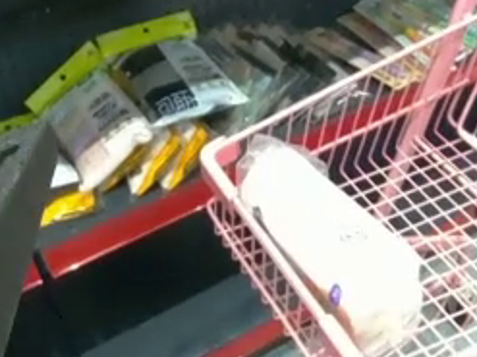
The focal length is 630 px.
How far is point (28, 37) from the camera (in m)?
0.969
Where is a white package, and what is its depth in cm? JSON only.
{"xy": [360, 267], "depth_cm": 49.9}
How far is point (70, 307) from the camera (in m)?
1.094
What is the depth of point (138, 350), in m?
1.164
